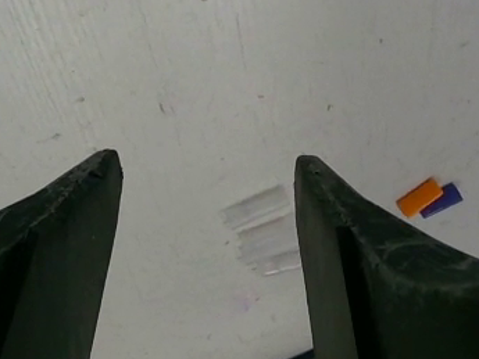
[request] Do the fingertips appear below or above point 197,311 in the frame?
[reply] above
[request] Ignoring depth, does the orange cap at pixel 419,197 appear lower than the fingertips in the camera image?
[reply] yes
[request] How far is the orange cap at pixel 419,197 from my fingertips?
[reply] around 27cm
